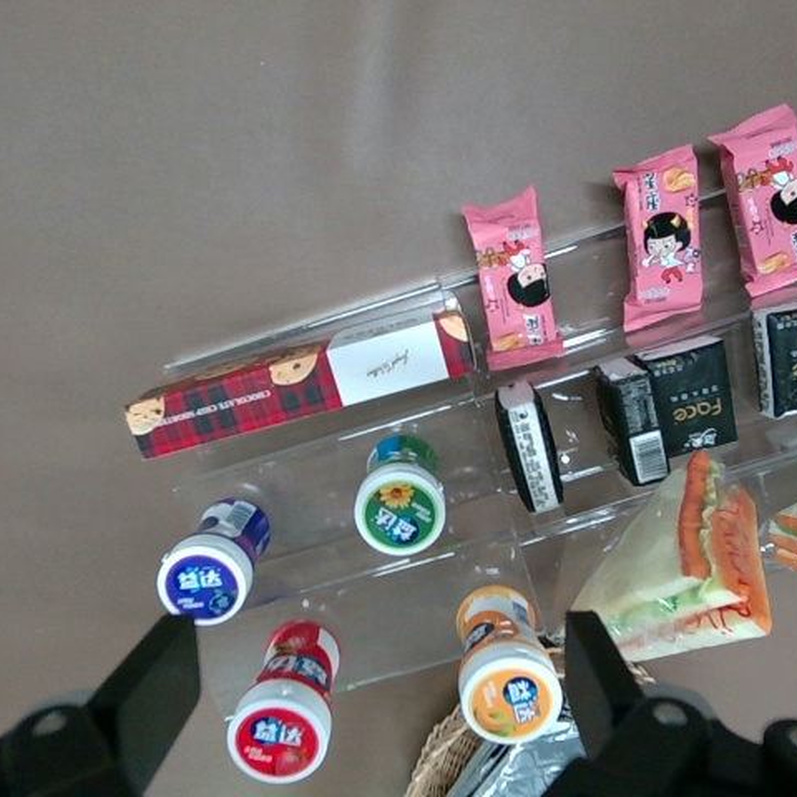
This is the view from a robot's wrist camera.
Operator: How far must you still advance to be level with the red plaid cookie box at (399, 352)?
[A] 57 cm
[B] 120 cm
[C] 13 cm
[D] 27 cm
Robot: D
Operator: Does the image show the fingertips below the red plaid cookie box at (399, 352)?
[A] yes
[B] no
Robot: A
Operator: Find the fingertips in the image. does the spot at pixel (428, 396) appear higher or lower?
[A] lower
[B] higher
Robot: B
